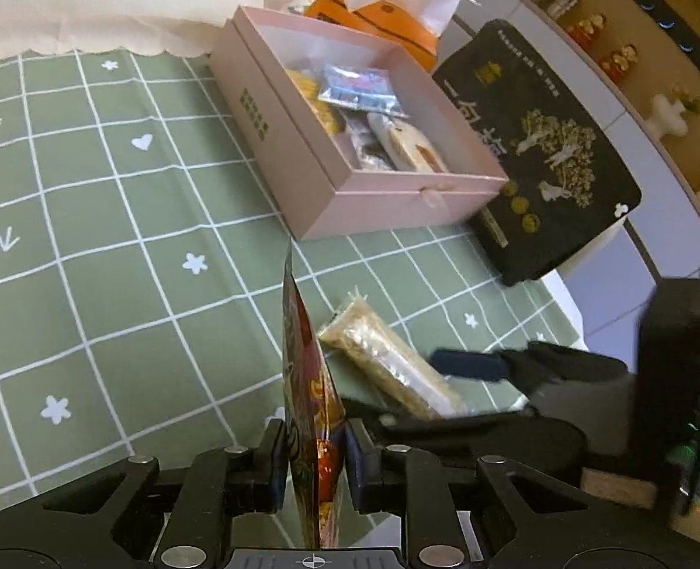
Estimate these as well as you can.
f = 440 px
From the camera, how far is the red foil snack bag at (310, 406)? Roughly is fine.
About 11 centimeters.

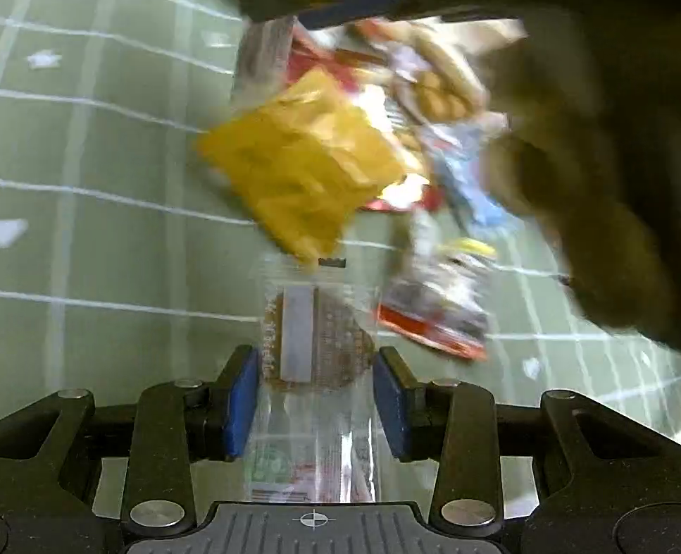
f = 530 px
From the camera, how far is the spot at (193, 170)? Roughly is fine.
About 24 centimeters.

